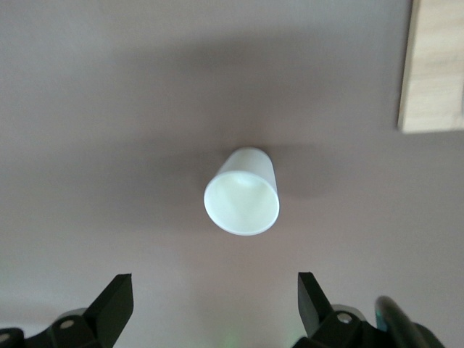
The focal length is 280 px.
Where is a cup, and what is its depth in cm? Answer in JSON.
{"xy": [234, 206], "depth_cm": 31.0}
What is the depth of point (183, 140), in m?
0.342
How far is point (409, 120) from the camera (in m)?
0.279
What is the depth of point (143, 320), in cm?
55.0
